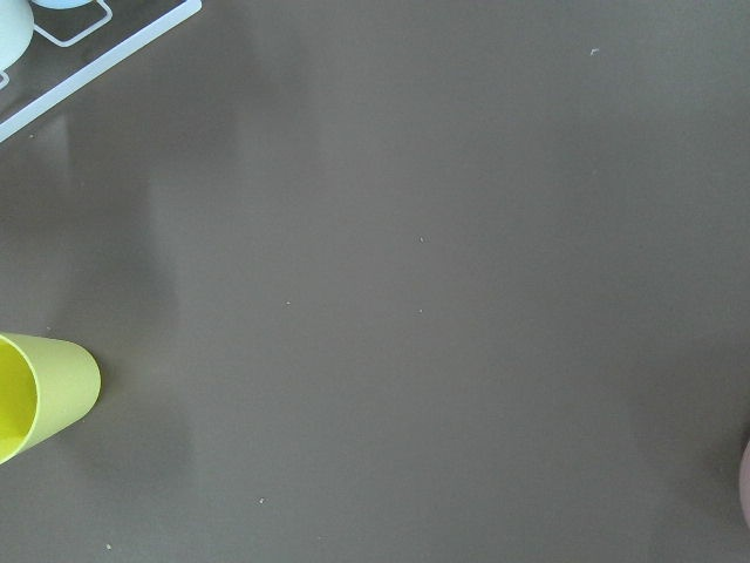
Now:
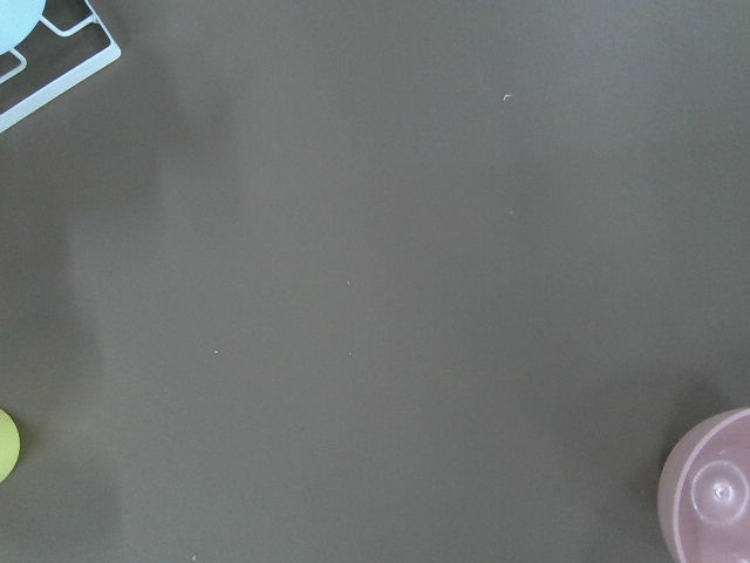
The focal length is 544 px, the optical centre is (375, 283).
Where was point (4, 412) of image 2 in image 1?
[85, 350]
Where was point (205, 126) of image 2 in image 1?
[282, 78]
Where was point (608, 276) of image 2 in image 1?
[695, 241]
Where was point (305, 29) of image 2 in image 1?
out of view
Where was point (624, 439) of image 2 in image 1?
[703, 412]
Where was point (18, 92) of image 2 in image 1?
[104, 43]
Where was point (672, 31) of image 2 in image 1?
out of view
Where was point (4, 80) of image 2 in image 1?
[90, 31]
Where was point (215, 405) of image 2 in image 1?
[284, 354]
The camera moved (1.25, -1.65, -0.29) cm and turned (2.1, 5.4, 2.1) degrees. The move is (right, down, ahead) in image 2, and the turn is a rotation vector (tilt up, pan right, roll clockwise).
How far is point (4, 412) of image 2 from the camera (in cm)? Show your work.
Same point in image 1: (85, 350)
Lens distortion: small
Without the rotation = (85, 350) rotated by (-2.1, -5.4, -2.1) degrees = (17, 387)
Shift in y = 387 − 412 = -25 px
Pixels from centre = 387 − 283 = 104 px
Depth = (focal length × move down − pixels from centre × move ahead) ÷ shift = (544 × (-1.65) − 104 × (-0.29)) ÷ (-25) = (-897.6 − (-30.16)) ÷ (-25) = -867.44 ÷ (-25) = 34.7 cm
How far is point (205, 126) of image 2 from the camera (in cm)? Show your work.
Same point in image 1: (282, 78)
Lens distortion: small
Without the rotation = (282, 78) rotated by (-2.1, -5.4, -2.1) degrees = (223, 101)
Shift in y = 101 − 126 = -25 px
Pixels from centre = 101 − 283 = -182 px
Depth = (focal length × move down − pixels from centre × move ahead) ÷ shift = (544 × (-1.65) − (-182) × (-0.29)) ÷ (-25) = (-897.6 − 52.78) ÷ (-25) = -950.38 ÷ (-25) = 38.0 cm
